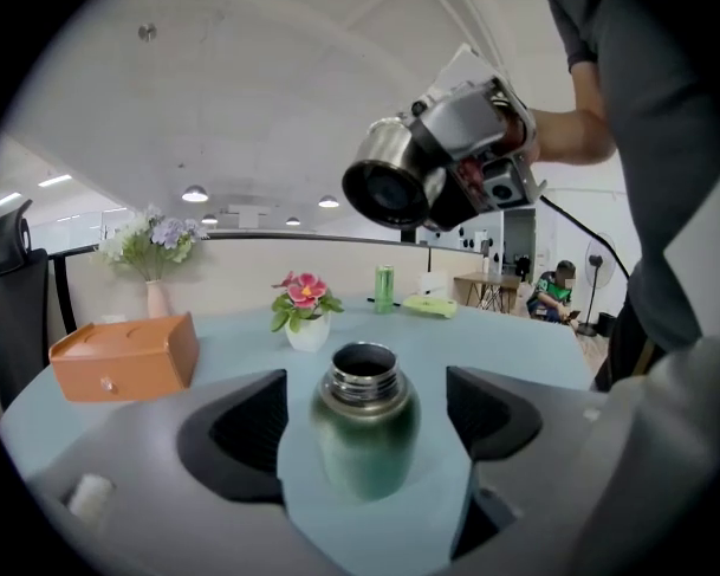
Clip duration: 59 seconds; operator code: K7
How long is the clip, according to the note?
The clip is 59 seconds long.
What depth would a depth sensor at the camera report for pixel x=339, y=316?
Approx. 0.519 m
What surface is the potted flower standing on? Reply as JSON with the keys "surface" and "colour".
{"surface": "table", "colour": "light blue"}
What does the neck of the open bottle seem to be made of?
It seems to be made of shiny metal.
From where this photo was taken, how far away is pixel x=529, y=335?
Approx. 0.337 m
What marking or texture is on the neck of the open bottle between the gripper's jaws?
screw-thread ridges
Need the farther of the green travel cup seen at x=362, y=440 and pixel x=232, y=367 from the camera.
Pixel x=232, y=367
